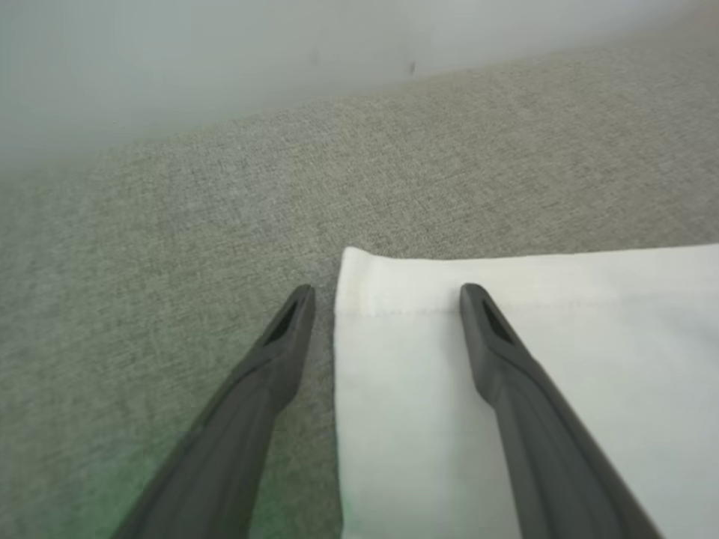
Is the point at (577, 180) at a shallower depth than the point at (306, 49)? yes
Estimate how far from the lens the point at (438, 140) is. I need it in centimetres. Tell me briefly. Around 14.9 cm.
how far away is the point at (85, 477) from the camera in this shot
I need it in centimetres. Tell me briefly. About 7.6 cm from the camera.
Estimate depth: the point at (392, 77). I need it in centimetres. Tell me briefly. It's about 31.0 cm away.
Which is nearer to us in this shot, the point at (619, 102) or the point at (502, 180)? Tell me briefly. The closer one is the point at (502, 180).
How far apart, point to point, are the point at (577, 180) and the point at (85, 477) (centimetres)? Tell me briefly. My estimate is 17.4 cm.
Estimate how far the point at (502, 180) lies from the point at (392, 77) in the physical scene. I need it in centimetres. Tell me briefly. Close to 21.9 cm.
